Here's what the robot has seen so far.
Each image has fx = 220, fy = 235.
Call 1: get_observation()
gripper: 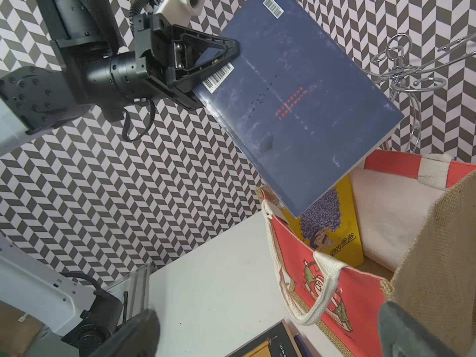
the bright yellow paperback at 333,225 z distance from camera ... 393 mm
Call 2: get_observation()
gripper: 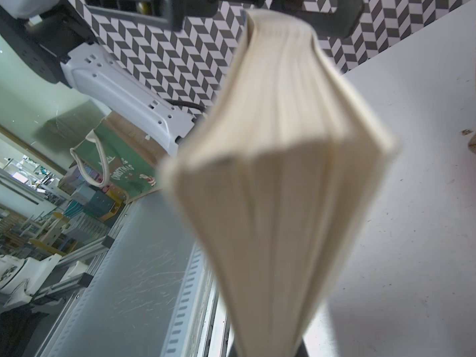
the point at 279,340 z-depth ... 60 mm
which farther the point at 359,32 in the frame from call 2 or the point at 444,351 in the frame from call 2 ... The point at 359,32 in the frame from call 2
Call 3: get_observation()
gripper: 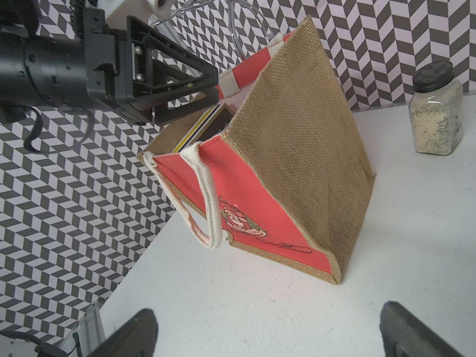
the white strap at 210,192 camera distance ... 217 mm
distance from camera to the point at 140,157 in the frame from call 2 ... 644 mm
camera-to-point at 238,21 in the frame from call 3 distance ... 582 mm
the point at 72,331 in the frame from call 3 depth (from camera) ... 624 mm
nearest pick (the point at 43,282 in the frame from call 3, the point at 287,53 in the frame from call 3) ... The point at 287,53 in the frame from call 3
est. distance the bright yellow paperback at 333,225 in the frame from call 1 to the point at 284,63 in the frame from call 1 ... 272 mm
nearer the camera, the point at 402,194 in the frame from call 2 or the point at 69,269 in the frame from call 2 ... The point at 402,194 in the frame from call 2
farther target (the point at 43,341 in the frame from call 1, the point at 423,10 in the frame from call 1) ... The point at 43,341 in the frame from call 1
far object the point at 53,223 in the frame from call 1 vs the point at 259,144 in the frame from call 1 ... The point at 53,223 in the frame from call 1
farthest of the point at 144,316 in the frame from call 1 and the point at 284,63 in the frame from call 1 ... The point at 284,63 in the frame from call 1
